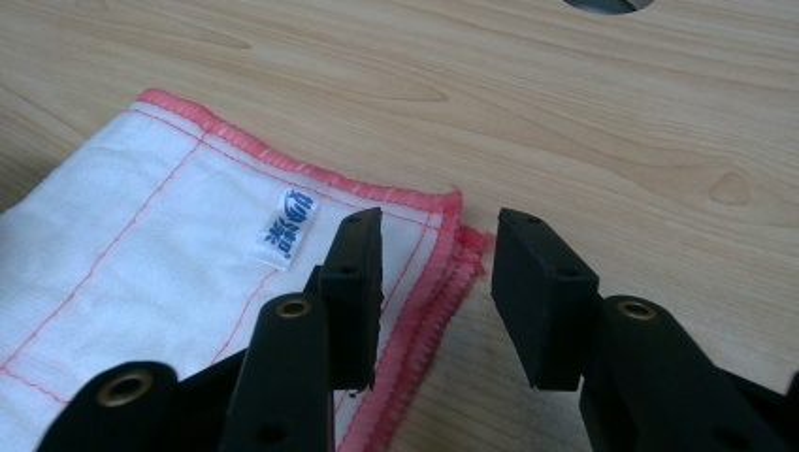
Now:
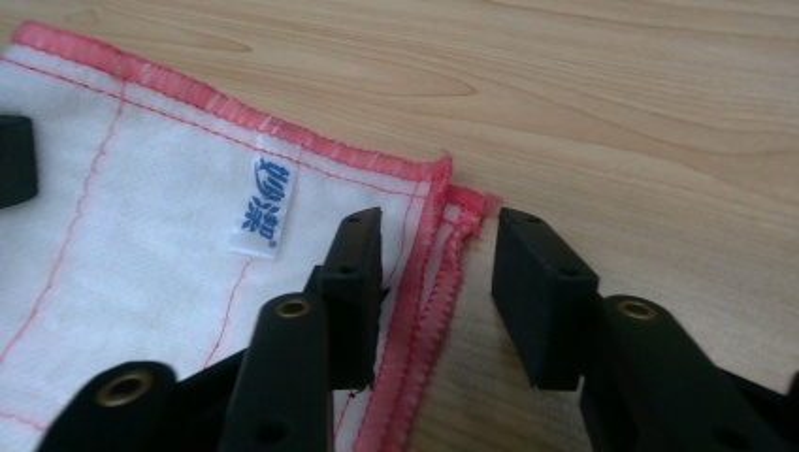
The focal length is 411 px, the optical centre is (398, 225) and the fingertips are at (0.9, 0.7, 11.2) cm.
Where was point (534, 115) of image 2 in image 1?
[494, 122]
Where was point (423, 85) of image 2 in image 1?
[401, 90]
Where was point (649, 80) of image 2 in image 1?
[592, 100]
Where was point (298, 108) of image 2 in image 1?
[289, 101]
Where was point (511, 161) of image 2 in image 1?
[471, 159]
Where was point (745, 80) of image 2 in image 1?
[669, 106]
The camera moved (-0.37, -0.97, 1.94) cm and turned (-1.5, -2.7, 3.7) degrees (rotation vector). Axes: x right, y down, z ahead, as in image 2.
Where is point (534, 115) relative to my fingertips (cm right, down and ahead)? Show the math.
In image 1: (494, 122)
Lens distortion: small
With the camera's turn undone = (494, 122) rotated by (1.5, 2.7, -3.7) degrees = (508, 102)
Parallax in x = 508 - 534 = -26 px
Pixels from centre = 508 - 398 = 110 px
Depth = (focal length * move right - pixels from centre * move ahead) / parallax = (411 * (-0.37) - 110 * 1.94) / (-26) = (-152.07 - 213.4) / (-26) = -365.47 / (-26) = 14.1 cm
Right of the camera = (x - centre x) * depth / focal length = (534 - 398) * 14.1 / 411 = 4.7 cm
Down from the camera = (y - centre y) * depth / focal length = (115 - 225) * 14.1 / 411 = -3.8 cm
From the fingertips = (right, down, depth) - fingertips = (4.7, -3.8, 14.1) - (0.9, 0.7, 11.2) = (3.8, -4.5, 2.9) cm
Would the fingertips close on that exact spot? no
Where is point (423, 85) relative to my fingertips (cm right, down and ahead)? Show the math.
In image 1: (401, 90)
Lens distortion: small
With the camera's turn undone = (401, 90) rotated by (1.5, 2.7, -3.7) degrees = (411, 77)
Parallax in x = 411 - 423 = -12 px
Pixels from centre = 411 - 398 = 13 px
Depth = (focal length * move right - pixels from centre * move ahead) / parallax = (411 * (-0.37) - 13 * 1.94) / (-12) = (-152.07 - 25.22) / (-12) = -177.29 / (-12) = 14.8 cm
Right of the camera = (x - centre x) * depth / focal length = (423 - 398) * 14.8 / 411 = 0.9 cm
Down from the camera = (y - centre y) * depth / focal length = (85 - 225) * 14.8 / 411 = -5.0 cm
From the fingertips = (right, down, depth) - fingertips = (0.9, -5.0, 14.8) - (0.9, 0.7, 11.2) = (0.0, -5.7, 3.6) cm
Would the fingertips close on that exact spot? no
